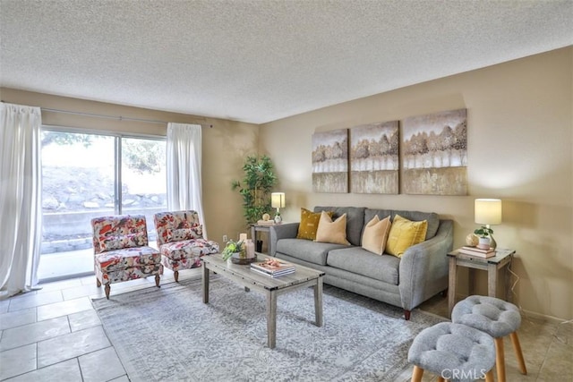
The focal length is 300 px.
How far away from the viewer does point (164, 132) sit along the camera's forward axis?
4949 mm

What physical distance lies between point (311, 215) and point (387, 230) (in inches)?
48.7

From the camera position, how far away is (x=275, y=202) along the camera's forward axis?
17.0 feet

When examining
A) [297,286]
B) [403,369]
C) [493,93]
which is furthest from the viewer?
[493,93]

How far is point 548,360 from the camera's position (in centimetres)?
214

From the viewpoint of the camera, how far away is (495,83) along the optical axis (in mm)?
3066

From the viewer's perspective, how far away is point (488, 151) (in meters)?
3.12

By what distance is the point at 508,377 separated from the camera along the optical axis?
1.98m

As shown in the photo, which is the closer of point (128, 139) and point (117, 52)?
point (117, 52)

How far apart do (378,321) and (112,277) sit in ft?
9.30

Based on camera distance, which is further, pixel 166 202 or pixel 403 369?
pixel 166 202

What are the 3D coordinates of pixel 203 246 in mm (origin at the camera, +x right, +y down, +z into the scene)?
(-1110, 744, 4066)

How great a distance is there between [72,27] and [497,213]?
12.7 ft

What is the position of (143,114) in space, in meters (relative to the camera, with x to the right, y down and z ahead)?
(-2.23, -1.19, 4.74)

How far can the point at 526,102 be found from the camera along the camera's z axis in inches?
113

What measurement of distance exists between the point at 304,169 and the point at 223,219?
70.3 inches

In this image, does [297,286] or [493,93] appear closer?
[297,286]

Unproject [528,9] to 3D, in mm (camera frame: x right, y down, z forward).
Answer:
(1673, -1256, 2096)

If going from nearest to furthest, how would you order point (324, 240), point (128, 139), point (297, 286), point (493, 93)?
point (297, 286)
point (493, 93)
point (324, 240)
point (128, 139)

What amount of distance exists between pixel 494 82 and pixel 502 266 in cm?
181

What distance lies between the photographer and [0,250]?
363 cm

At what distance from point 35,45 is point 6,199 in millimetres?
2111

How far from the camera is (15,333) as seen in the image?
2.62 meters
